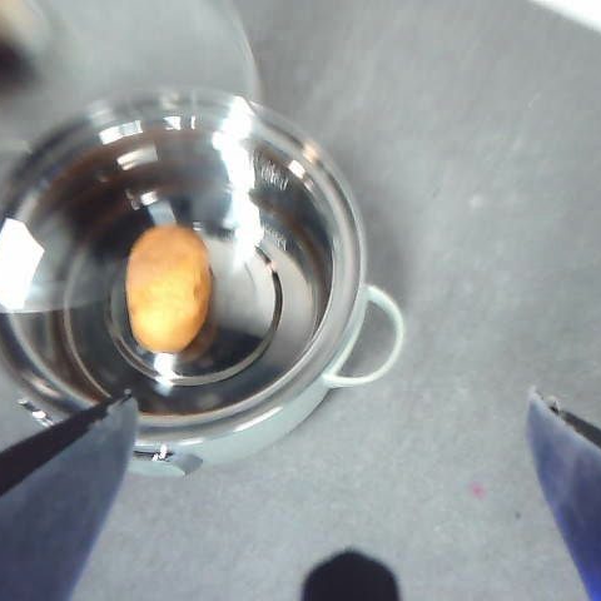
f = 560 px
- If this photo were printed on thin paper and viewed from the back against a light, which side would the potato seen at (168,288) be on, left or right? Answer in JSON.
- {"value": "right"}
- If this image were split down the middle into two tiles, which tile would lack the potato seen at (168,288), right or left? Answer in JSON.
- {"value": "right"}
